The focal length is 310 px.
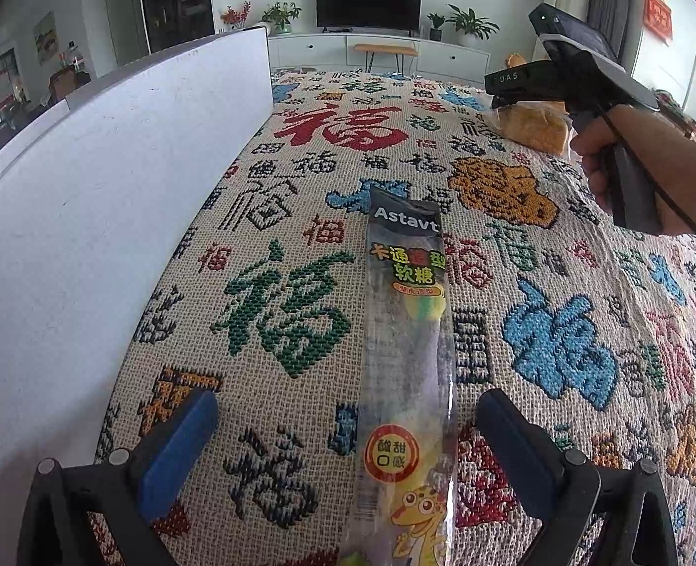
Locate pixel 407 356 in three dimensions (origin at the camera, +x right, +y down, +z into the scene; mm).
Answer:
(23, 28, 116)

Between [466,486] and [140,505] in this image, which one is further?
[466,486]

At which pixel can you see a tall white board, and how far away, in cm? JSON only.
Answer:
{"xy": [92, 199], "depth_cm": 8.6}

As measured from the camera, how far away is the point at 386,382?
10.9 cm

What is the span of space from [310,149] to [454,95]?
0.902 ft

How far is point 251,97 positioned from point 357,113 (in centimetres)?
11.1

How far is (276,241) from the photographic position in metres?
0.160

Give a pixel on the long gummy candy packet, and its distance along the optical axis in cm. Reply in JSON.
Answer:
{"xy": [406, 383], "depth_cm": 10.8}

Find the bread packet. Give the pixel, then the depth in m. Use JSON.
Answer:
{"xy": [536, 131], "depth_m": 0.240}

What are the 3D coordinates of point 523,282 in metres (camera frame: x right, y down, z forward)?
(0.095, -0.002, 0.147)

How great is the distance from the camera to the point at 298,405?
10.7 cm

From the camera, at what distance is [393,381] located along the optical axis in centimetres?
10.9

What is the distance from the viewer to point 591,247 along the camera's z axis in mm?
168

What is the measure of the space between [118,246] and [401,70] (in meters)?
2.694

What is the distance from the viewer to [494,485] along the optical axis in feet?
0.281

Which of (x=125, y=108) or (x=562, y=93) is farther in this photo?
(x=562, y=93)

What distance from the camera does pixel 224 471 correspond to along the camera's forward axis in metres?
0.089

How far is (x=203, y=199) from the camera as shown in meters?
0.179

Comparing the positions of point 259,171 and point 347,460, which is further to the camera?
point 259,171

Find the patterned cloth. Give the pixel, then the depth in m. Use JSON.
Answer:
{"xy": [292, 199], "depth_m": 0.184}

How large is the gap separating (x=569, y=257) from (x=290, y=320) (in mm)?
173
